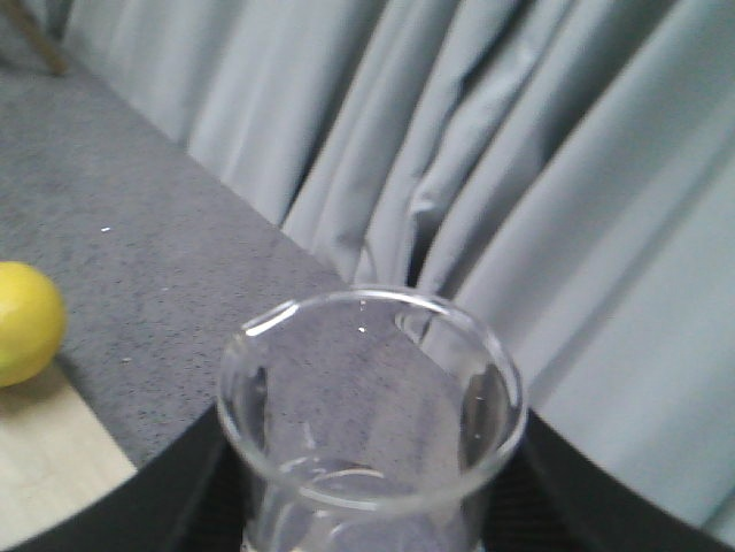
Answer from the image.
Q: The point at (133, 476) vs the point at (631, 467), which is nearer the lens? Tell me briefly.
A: It's the point at (133, 476).
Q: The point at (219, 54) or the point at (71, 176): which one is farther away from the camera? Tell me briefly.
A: The point at (219, 54) is farther.
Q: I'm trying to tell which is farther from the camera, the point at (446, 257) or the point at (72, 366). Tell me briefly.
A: It would be the point at (446, 257).
